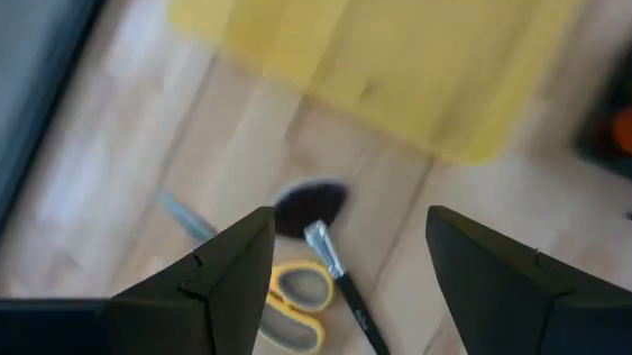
Does the yellow-handled scissors at (289, 309) sit on the left-hand side of the gripper in this picture? True or false? true
Tell the distance of the fingers tips to the broad black-bristled brush at (328, 254). (Unit: cm) 19.3 cm
How far ahead, along the approach direction, is the yellow-handled scissors at (289, 309) from the gripper fingers in cm? 13.6 cm
